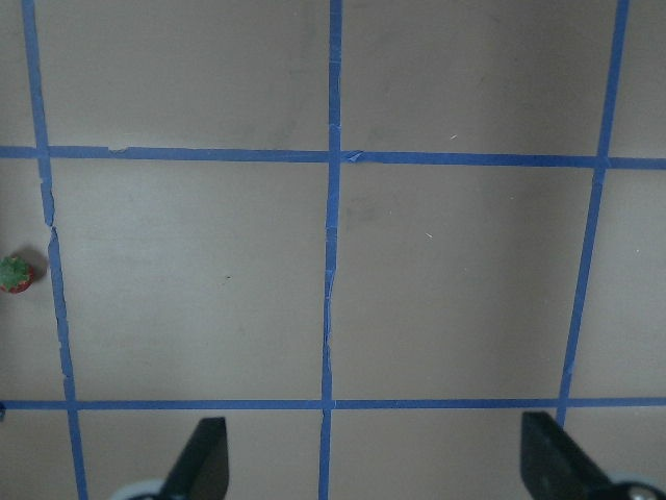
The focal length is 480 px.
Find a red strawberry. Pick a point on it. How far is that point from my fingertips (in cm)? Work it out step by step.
Where the fingertips would meet: pixel (371, 425), depth ≈ 16.0 cm
Red strawberry: pixel (17, 273), depth ≈ 39.7 cm
Ahead = object depth - fingertip depth = 39.7 - 16.0 = 23.7 cm
Right of the fingertips ≈ -27.4 cm
Down from the fingertips ≈ -4.0 cm
Total distance = sqrt(ahead^2 + right^2 + down^2) = sqrt(23.7^2 + (-27.4)^2 + (-4.0)^2) = 36.4 cm
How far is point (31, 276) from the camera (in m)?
0.416
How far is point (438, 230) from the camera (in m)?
0.432
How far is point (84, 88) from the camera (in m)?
0.389
